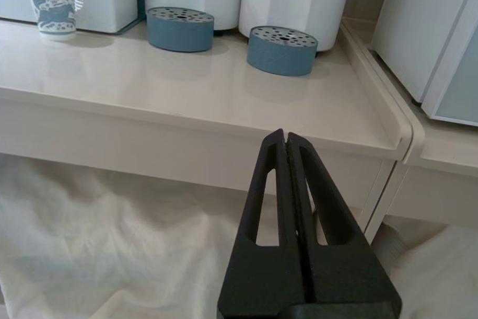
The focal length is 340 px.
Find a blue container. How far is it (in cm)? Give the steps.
Position in the image: (180, 26)
Edge pixels: (147, 27), (213, 32)
Size in pixels = sqrt((213 - 147)^2 + (32 - 27)^2) = 66 px
Real size: about 11.3 cm
Distance from the camera = focal length * real size / size in pixels = 340 * 11.3 / 66 = 58.2 cm
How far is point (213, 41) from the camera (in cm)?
67.2
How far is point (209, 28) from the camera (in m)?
0.600
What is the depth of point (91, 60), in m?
0.501
